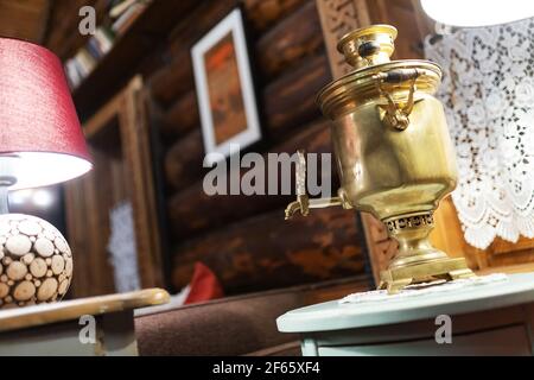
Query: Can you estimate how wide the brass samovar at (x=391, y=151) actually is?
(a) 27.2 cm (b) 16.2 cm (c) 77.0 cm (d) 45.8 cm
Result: a
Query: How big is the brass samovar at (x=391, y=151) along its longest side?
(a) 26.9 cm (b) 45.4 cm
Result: b
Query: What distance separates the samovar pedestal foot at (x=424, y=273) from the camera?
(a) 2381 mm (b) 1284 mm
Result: b
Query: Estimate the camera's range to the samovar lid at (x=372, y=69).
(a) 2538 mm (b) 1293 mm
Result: b
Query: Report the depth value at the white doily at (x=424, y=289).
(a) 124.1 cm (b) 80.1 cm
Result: a
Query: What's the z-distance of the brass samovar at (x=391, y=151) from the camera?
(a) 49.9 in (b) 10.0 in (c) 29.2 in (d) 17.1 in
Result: a
